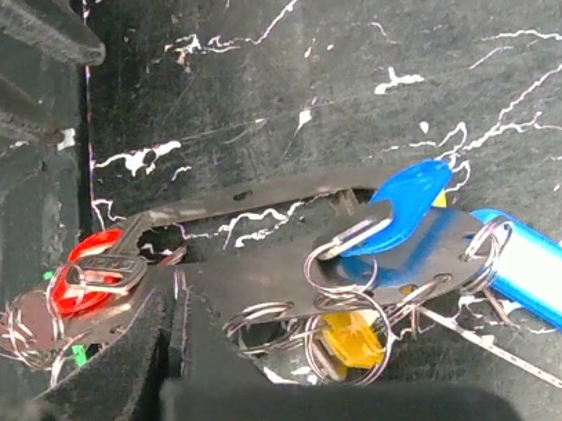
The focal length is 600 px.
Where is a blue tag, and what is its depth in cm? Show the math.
Location: (558, 285)
Endpoints: (520, 302), (555, 243)
Size in pixels = sqrt((555 - 520)^2 + (302 - 243)^2) = 69 px
Physical size: about 1.9 cm
Depth = focal length * physical size / size in pixels = 600 * 1.9 / 69 = 16.5 cm
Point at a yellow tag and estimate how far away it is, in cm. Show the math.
Location: (351, 340)
Endpoints: (332, 351), (370, 326)
Size in pixels = sqrt((370 - 332)^2 + (351 - 326)^2) = 45 px
Physical size: about 1.3 cm
Depth = focal length * physical size / size in pixels = 600 * 1.3 / 45 = 17.3 cm
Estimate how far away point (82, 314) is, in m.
0.19
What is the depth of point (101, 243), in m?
0.21
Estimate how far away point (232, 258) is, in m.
0.18
